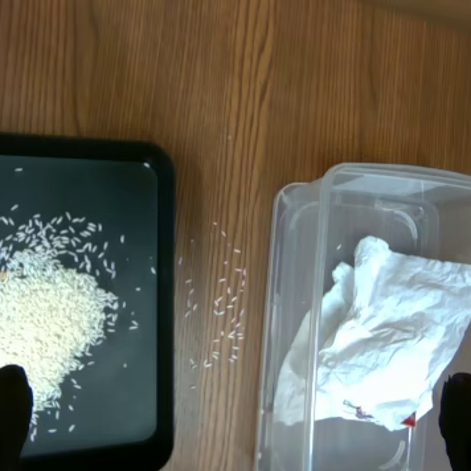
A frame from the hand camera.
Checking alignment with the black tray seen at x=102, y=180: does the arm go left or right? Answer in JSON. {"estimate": "left"}
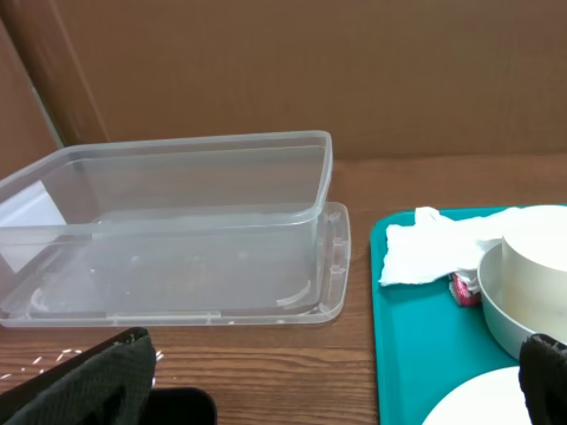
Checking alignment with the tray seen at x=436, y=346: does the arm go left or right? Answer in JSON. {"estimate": "right"}
